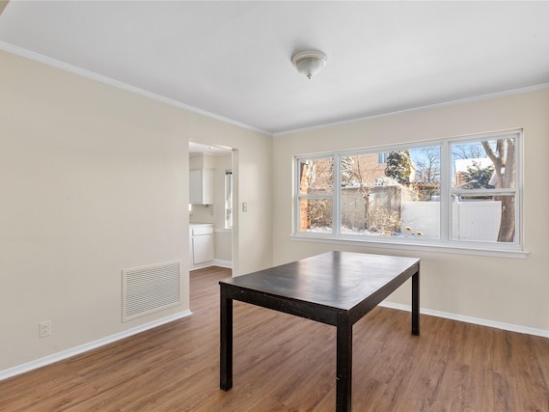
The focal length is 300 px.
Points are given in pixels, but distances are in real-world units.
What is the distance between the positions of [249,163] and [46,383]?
3.18 meters

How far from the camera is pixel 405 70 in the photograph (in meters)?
2.51

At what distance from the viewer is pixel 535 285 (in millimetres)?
2812

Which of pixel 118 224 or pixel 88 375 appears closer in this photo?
pixel 88 375

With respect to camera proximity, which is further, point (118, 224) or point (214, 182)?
point (214, 182)

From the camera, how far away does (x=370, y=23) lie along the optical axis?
1.87 metres

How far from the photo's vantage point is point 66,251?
8.41 ft

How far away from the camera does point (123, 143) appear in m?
2.94

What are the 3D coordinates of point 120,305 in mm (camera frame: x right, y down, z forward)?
(-1466, 948, 2916)

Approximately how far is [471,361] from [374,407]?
42.7 inches

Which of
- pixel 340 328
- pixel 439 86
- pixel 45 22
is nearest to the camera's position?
pixel 340 328

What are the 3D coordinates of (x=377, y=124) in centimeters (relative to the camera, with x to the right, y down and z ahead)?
(133, -104, 379)

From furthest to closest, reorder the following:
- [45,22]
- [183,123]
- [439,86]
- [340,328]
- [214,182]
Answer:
1. [214,182]
2. [183,123]
3. [439,86]
4. [45,22]
5. [340,328]

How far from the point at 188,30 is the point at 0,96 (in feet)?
4.87

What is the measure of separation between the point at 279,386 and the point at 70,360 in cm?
173

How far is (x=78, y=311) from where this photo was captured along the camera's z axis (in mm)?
2639

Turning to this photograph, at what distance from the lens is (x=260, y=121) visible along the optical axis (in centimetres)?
411

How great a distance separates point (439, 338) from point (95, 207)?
134 inches

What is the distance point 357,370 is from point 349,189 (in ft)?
8.09

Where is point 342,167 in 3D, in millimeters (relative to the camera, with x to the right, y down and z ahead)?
(978, -554, 4278)

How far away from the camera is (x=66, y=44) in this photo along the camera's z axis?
7.30 feet

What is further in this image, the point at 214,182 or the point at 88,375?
the point at 214,182

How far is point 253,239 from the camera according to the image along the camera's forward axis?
4503mm
